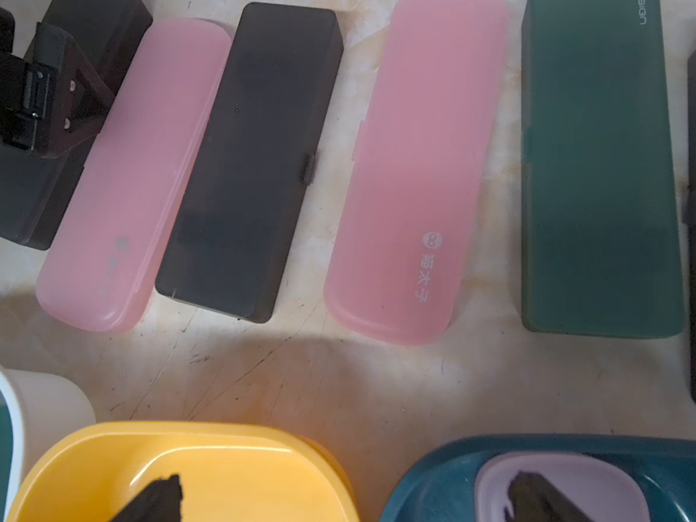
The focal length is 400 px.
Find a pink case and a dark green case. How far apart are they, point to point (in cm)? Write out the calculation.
Pink case: at (405, 227), depth ≈ 23.6 cm
Dark green case: at (602, 271), depth ≈ 20.7 cm
Offset across the image ≈ 10.1 cm
Depth offset = 23.6 − 20.7 = 2.9 cm
Total distance = √(offset across the image² + depth offset²) = √(10.1² + 2.9²) = 10.5 cm
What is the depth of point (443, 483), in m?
0.212
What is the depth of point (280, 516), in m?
0.224
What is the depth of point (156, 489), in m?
0.088
